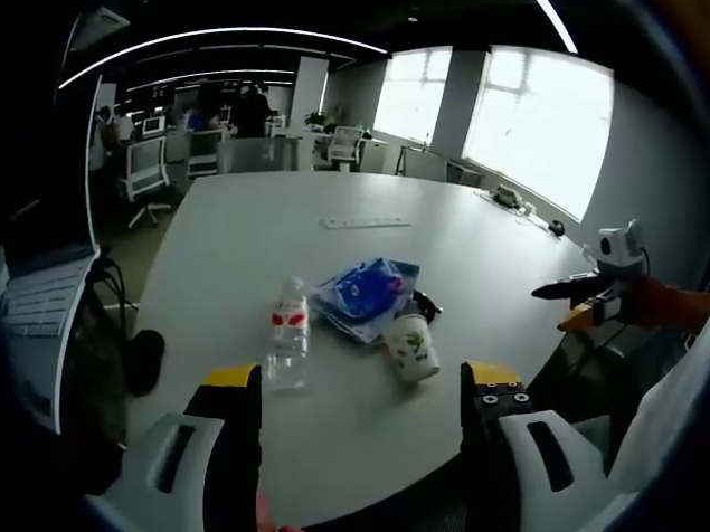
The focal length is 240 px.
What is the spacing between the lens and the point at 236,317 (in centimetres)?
33.0

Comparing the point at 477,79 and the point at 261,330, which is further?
the point at 477,79

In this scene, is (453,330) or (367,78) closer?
(453,330)

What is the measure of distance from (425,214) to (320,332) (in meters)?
0.675

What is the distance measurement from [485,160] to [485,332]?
9.317 ft

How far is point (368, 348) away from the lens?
335 millimetres

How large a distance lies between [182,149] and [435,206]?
15.416 feet

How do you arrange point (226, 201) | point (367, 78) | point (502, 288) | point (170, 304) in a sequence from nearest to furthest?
point (170, 304)
point (502, 288)
point (226, 201)
point (367, 78)

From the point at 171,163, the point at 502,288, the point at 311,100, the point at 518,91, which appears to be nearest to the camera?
the point at 502,288

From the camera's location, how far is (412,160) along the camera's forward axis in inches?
62.66

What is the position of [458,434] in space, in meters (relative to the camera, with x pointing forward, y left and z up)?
(0.228, -0.134, -0.221)

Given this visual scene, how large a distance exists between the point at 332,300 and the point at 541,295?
32.8cm

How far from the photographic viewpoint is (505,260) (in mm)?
671

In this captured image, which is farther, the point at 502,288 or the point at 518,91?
the point at 518,91

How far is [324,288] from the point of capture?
0.376m

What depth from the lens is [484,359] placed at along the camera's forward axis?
1.110 ft

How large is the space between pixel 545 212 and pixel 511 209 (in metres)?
0.986

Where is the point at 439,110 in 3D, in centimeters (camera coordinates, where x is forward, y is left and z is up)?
(271.0, -121.1, 225.6)

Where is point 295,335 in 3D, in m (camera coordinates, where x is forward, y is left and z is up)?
(0.272, 0.072, -0.085)

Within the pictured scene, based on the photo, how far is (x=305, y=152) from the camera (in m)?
3.013

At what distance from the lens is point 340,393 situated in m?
0.267

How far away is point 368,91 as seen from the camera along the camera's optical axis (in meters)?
4.026

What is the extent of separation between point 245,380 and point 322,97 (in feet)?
21.030
